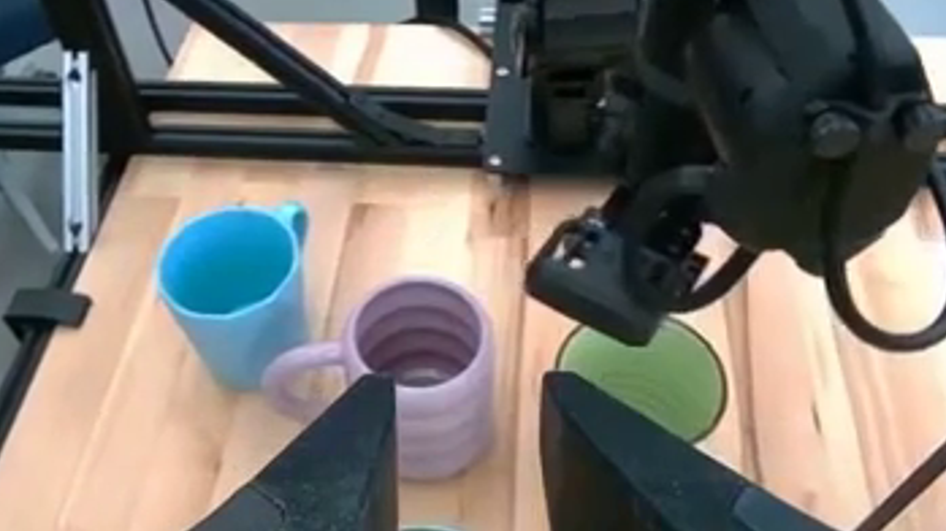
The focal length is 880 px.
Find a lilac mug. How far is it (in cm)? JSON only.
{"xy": [416, 340], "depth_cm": 52.5}
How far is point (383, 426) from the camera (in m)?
0.09
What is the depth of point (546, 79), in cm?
64.7
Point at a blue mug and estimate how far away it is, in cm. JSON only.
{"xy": [234, 250], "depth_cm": 57.8}
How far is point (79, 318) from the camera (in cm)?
63.5
